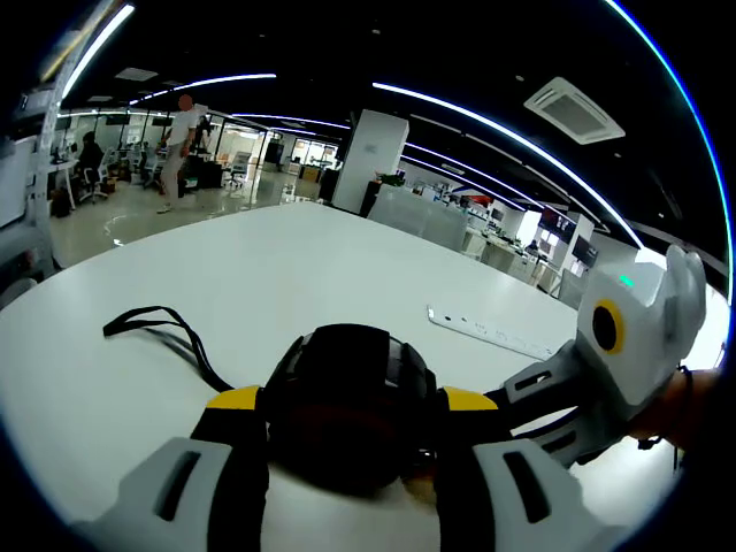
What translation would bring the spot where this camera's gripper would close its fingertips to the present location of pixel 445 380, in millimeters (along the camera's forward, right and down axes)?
(99, 81, 42)

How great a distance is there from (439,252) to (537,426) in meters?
0.629

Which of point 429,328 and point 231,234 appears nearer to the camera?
point 429,328

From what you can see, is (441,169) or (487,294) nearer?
(487,294)

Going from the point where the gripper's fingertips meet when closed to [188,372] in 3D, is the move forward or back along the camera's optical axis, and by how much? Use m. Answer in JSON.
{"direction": "forward", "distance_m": 0.019}

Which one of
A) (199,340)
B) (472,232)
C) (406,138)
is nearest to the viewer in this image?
(199,340)

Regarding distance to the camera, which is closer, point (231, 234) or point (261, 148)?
point (231, 234)

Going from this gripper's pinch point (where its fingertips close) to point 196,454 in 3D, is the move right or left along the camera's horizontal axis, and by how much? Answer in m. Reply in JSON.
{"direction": "left", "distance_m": 0.054}

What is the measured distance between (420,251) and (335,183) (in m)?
5.104

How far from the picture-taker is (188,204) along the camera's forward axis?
2.851 m

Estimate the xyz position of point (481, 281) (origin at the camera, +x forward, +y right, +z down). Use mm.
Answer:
(600, 328, 6)

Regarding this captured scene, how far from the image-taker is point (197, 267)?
259 millimetres

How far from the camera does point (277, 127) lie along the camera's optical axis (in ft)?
15.211

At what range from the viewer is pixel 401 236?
777mm

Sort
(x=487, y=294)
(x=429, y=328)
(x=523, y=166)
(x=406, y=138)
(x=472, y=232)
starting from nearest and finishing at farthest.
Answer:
(x=429, y=328) → (x=487, y=294) → (x=472, y=232) → (x=523, y=166) → (x=406, y=138)

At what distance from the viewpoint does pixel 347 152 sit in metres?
4.828

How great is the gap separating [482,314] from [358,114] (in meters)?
5.699

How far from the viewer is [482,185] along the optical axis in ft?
16.937

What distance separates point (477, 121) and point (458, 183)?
1892 mm

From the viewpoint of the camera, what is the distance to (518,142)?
11.436ft

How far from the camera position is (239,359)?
0.167m

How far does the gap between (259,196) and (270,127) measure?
229.1 centimetres

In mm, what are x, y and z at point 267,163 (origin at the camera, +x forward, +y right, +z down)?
(4699, -2081, -2574)

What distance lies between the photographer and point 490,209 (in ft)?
16.952

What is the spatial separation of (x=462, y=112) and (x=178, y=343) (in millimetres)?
4279

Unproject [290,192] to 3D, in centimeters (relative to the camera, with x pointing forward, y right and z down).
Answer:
(430.9, -134.5, -165.7)

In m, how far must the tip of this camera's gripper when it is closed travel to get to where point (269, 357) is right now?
0.102
